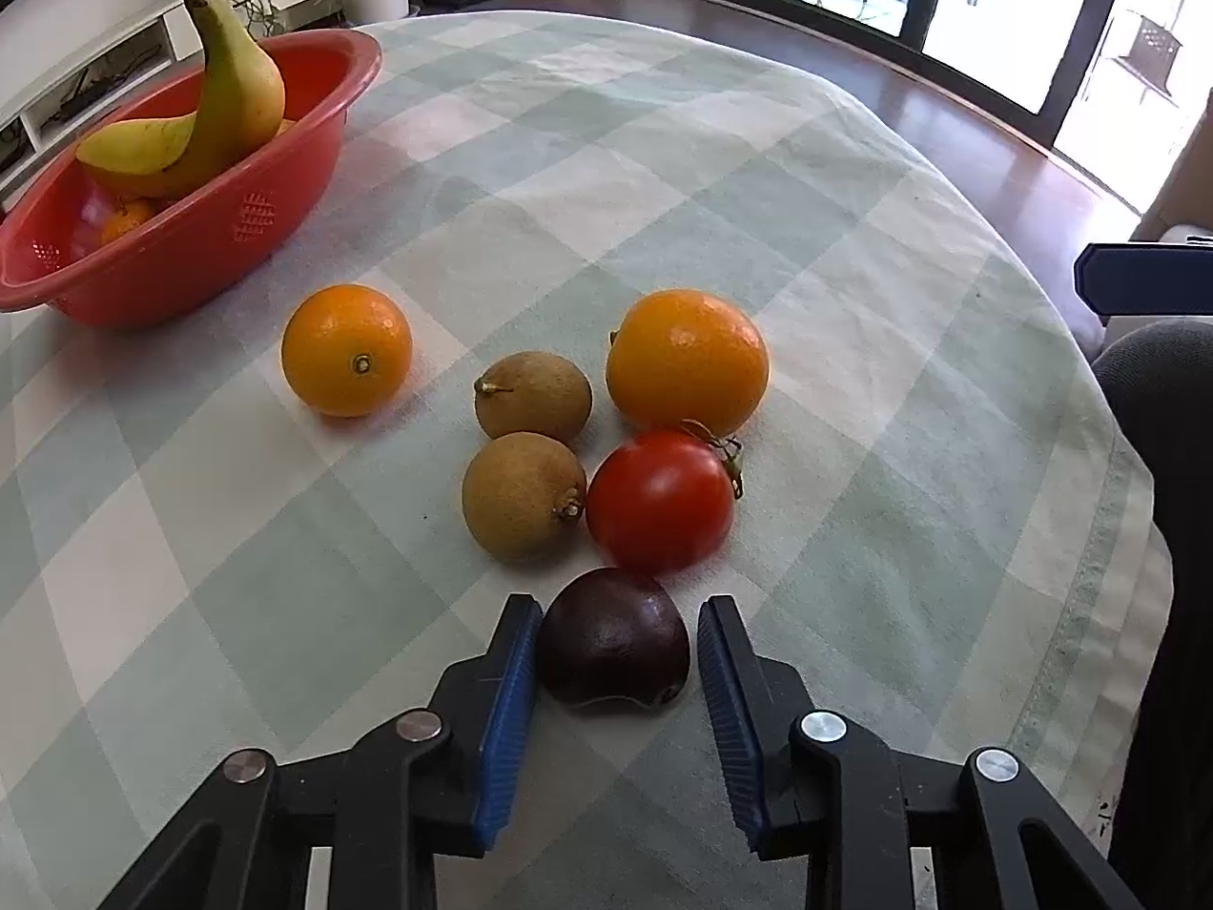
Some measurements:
Gust hitting the bananas on its outward-facing side: would it move right or left in the photo?
right

Which side of the dark fruit at column 614, row 651, left or right as the camera sees it, would you poke so that it slides closer to the bananas?
right

With a dark bar growing down from the image's top, would the bananas stay uncovered longer than the dark fruit at column 614, row 651?
no

